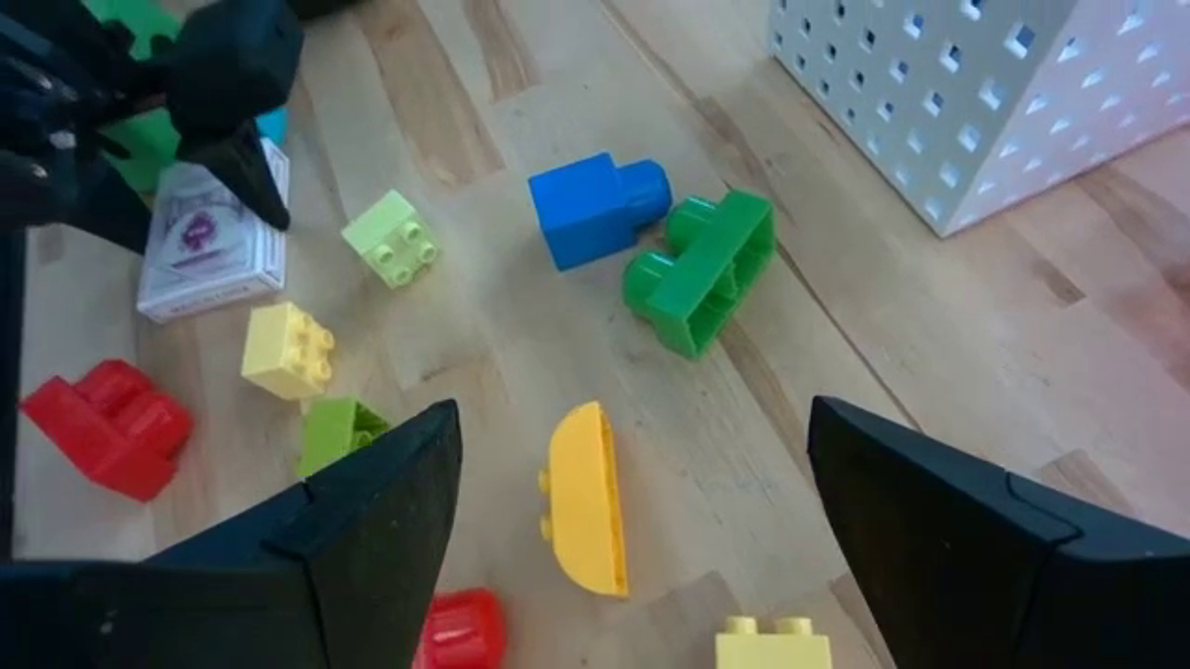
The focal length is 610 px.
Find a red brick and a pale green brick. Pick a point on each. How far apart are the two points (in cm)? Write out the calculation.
Red brick: pixel (105, 430), depth ≈ 24.8 cm
Pale green brick: pixel (393, 238), depth ≈ 27.1 cm
Offset in the image plane ≈ 13.9 cm
Depth offset = 27.1 - 24.8 = 2.3 cm
Total distance = √(offset in the image plane² + depth offset²) = √(13.9² + 2.3²) = 14.1 cm
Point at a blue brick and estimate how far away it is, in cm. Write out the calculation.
Pixel: (592, 205)
Edges: (539, 226), (668, 183)
Size in pixels = √((668 - 539)² + (226 - 183)²) = 136 px
Real size ≈ 5.9 cm
Depth = focal length · real size / size in pixels = 610 · 5.9 / 136 = 26.5 cm
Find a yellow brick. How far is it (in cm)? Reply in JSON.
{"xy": [290, 350], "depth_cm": 25.3}
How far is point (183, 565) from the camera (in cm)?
4.4
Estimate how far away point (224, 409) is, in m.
0.280
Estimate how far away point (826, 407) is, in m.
0.102
